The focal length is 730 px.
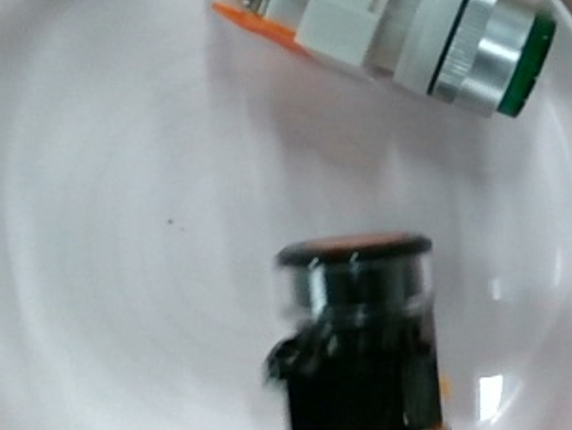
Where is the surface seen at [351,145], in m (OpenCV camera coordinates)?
(0.016, -0.017, 0.180)

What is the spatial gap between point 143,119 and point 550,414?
124 mm

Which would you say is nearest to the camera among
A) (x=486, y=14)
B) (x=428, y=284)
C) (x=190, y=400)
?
(x=486, y=14)

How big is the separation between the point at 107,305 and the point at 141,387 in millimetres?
23

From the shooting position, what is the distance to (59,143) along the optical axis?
0.193 m

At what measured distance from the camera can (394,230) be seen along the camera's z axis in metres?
0.179

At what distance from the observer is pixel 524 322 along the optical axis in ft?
0.571

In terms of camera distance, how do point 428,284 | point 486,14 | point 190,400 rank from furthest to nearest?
point 190,400 > point 428,284 > point 486,14

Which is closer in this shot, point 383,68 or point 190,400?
point 383,68

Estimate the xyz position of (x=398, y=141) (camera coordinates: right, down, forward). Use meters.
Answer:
(0.028, -0.018, 0.177)

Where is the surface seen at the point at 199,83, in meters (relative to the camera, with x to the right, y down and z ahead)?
(-0.021, -0.032, 0.185)

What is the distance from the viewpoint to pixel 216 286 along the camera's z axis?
19.0 centimetres

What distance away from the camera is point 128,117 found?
0.189 metres

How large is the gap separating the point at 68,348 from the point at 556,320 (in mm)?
125

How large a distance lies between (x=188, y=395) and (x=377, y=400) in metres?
0.059

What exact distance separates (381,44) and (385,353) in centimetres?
6.6

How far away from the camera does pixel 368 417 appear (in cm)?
15.6

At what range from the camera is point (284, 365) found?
0.529 feet

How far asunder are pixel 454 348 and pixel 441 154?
49mm

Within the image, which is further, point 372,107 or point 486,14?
point 372,107

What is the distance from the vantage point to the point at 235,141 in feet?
0.607

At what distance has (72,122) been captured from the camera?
192 millimetres
